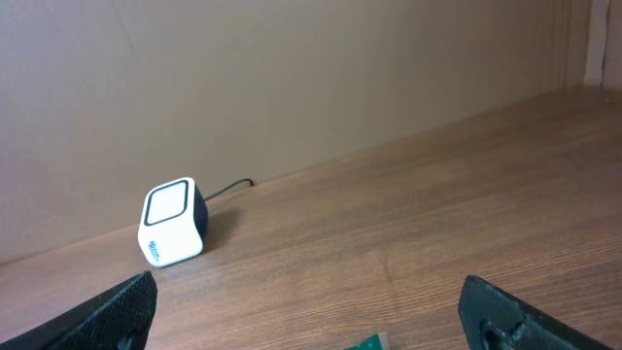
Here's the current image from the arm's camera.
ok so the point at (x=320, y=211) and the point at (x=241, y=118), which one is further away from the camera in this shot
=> The point at (x=241, y=118)
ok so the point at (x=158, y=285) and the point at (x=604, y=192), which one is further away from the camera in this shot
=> The point at (x=158, y=285)
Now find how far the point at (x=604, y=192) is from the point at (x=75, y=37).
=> About 0.763 metres
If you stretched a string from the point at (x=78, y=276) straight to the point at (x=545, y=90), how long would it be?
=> About 0.911 metres
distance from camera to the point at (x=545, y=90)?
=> About 0.589 metres
